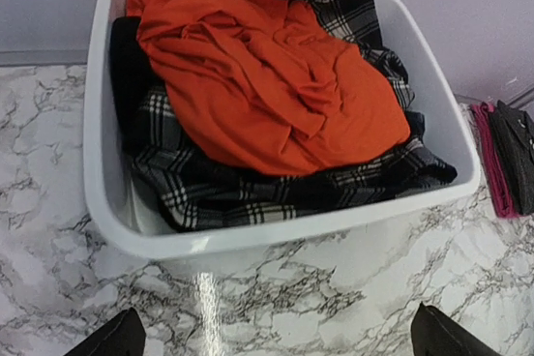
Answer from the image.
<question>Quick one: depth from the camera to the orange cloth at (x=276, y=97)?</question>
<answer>24.0 cm.</answer>
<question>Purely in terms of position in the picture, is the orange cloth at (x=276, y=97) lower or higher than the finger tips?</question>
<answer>Higher.</answer>
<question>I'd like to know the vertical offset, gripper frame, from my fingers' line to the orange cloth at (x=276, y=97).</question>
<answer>Up: 3.1 cm.</answer>
